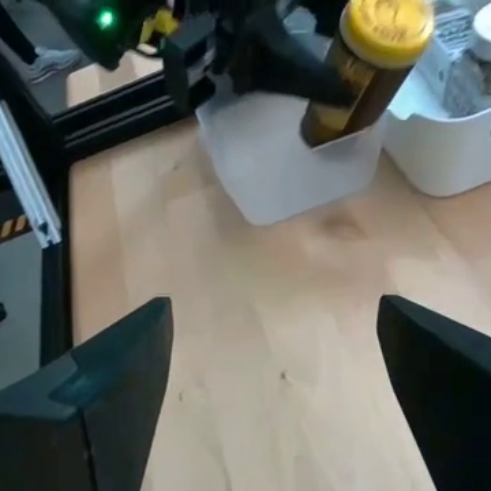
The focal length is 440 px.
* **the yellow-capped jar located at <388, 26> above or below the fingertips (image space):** above
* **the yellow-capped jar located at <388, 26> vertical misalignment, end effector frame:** 3.1 in up
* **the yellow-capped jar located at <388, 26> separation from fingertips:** 6.2 in
